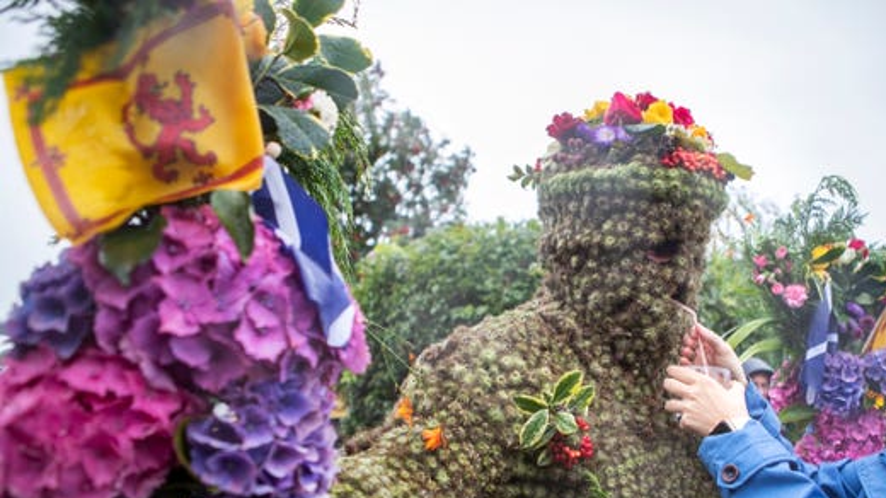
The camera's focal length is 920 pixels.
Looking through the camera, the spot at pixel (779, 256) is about 231 centimetres away.
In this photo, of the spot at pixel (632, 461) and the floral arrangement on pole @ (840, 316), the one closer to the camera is the spot at pixel (632, 461).
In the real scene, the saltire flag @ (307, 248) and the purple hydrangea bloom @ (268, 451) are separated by 21 centimetres, point to point.
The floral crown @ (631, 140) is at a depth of 133 centimetres.
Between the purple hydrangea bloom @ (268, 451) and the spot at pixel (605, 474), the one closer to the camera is the purple hydrangea bloom @ (268, 451).
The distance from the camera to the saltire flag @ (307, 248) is 93 centimetres.
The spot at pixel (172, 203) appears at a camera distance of 86 centimetres.
